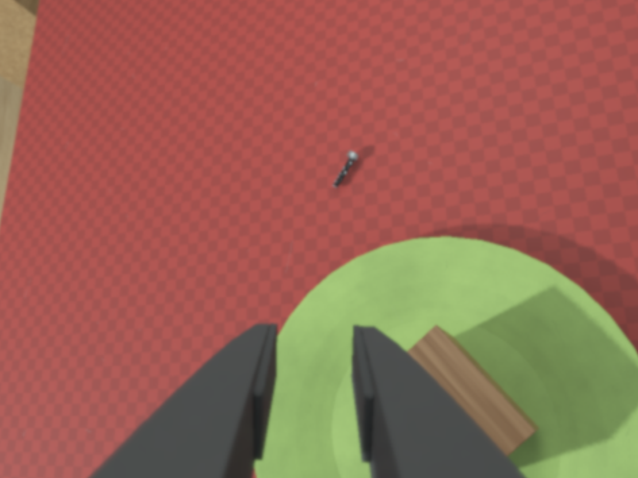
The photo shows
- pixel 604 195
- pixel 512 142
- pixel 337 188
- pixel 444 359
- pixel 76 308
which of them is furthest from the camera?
pixel 76 308

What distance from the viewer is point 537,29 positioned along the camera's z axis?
43.5 centimetres

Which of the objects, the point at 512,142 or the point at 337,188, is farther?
the point at 337,188

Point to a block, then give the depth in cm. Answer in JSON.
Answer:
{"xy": [473, 389], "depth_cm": 31.7}

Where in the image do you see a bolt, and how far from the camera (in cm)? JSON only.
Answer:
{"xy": [346, 168], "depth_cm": 45.8}

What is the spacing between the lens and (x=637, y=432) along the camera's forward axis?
32.3cm

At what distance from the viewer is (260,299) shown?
18.27 inches

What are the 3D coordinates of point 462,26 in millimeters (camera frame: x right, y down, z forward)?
(121, -179, 461)

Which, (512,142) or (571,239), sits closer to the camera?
(571,239)

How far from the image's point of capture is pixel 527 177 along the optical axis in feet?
1.33

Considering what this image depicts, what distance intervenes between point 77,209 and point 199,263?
6.89 inches

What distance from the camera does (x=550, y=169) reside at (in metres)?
0.40

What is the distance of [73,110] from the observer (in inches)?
24.67

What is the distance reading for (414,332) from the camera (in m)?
0.40

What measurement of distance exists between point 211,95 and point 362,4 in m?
0.17

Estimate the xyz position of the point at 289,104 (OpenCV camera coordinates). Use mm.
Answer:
(-27, -125, 509)

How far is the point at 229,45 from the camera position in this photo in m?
0.56

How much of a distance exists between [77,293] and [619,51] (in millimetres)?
519

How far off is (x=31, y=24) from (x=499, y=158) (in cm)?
147.1

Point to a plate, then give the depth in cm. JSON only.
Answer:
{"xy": [503, 332], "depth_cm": 37.7}
